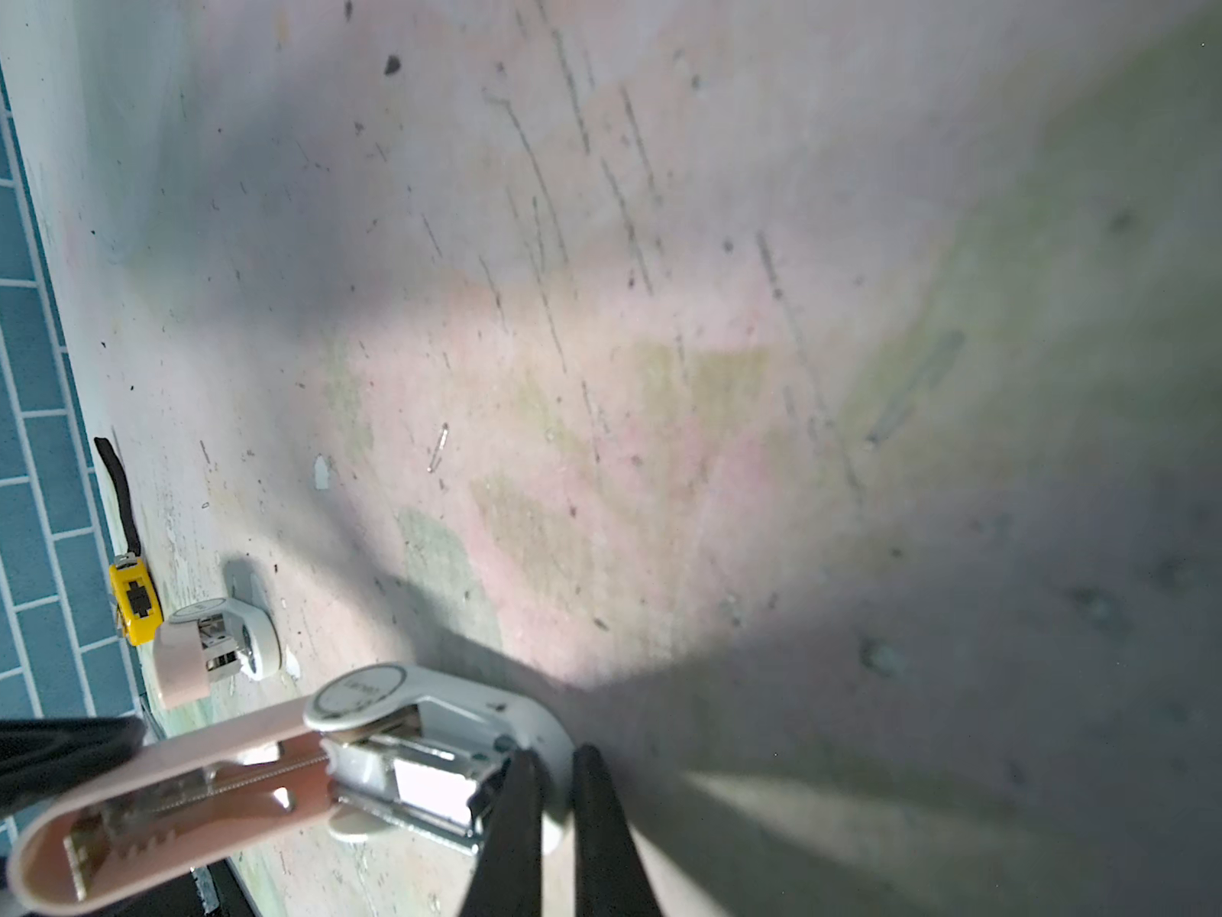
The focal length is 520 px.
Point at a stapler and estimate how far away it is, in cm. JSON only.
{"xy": [373, 756], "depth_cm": 10.0}
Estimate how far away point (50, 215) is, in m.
0.43
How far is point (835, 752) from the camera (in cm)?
6.6
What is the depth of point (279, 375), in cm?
16.6
